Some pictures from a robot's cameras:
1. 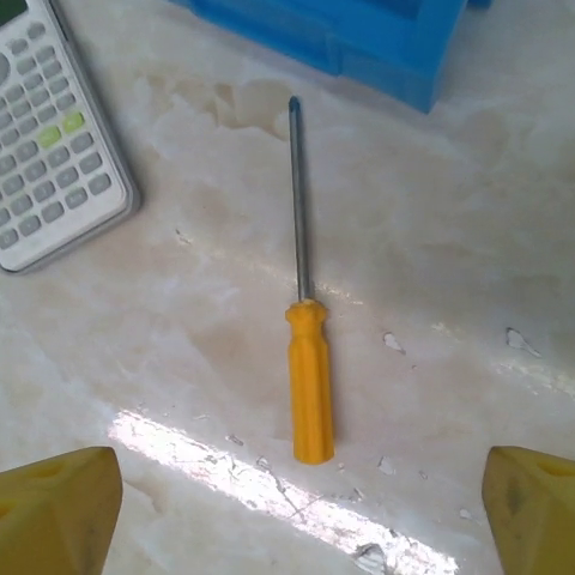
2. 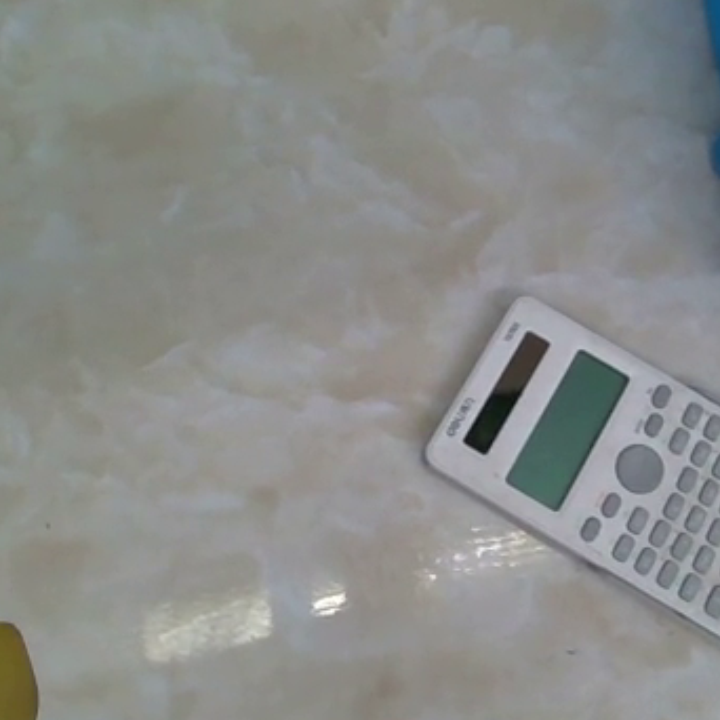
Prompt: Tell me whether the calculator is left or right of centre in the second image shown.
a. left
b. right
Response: b. right

